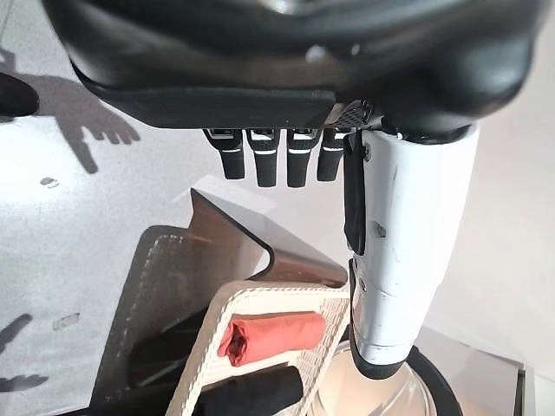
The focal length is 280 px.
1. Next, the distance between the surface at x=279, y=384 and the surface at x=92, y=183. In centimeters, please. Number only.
49.3
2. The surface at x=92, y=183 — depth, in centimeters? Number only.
53.5
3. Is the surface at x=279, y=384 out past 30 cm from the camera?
yes
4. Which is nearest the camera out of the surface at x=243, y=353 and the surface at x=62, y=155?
surface at x=243, y=353
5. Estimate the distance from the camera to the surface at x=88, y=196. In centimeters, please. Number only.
53.3
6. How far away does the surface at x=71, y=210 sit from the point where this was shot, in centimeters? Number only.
51.8
